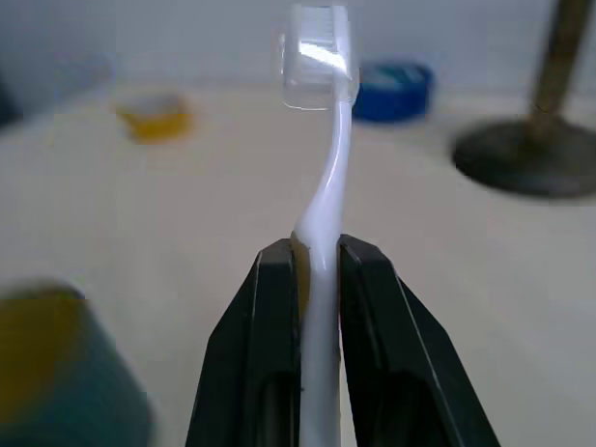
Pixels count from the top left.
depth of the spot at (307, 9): 151 millimetres
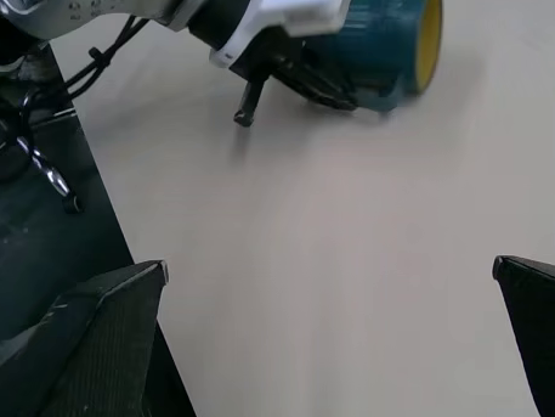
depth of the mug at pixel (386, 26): 342 millimetres
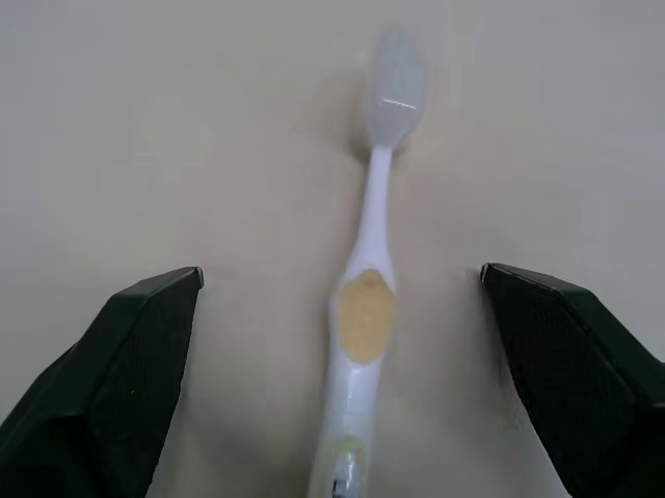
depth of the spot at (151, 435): 69 millimetres
